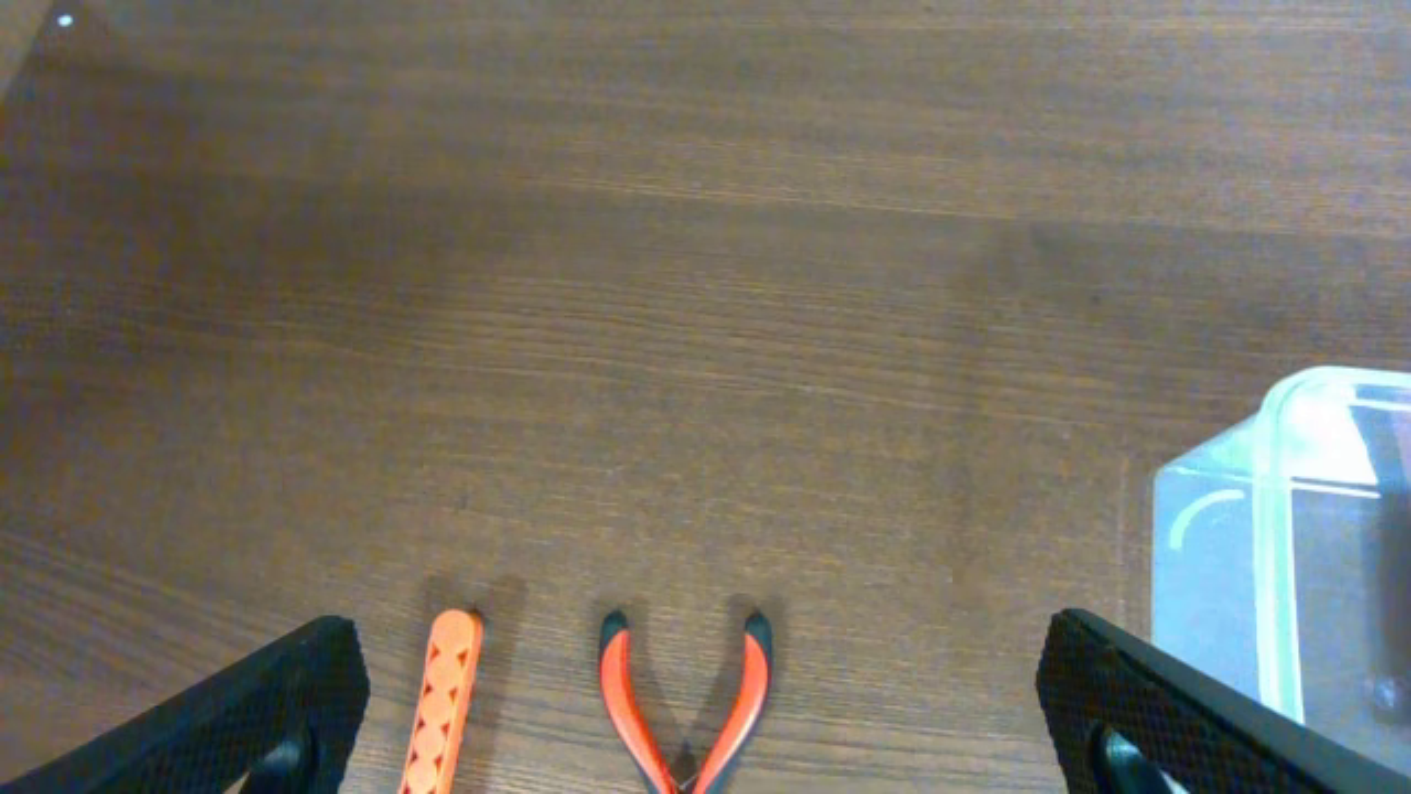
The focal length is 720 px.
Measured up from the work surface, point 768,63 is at 0 mm.
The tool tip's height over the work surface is 226 mm.
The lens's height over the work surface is 327 mm.
